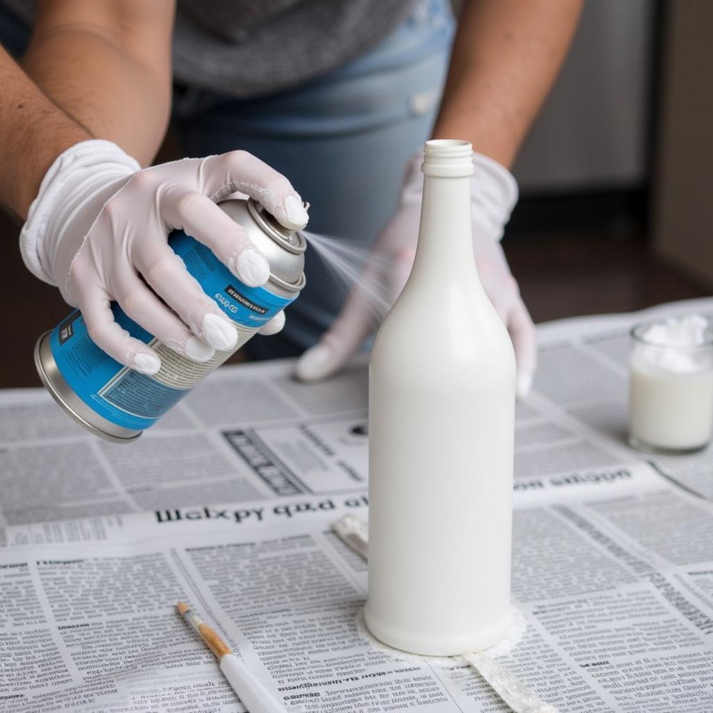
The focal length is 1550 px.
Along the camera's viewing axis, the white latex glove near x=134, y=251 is 0.911 meters out.
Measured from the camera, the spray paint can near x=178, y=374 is 0.898 meters away.
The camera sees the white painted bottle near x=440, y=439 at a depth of 0.870 meters.
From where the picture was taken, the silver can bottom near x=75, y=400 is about 0.912 meters away.
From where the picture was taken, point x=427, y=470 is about 0.877 meters away.
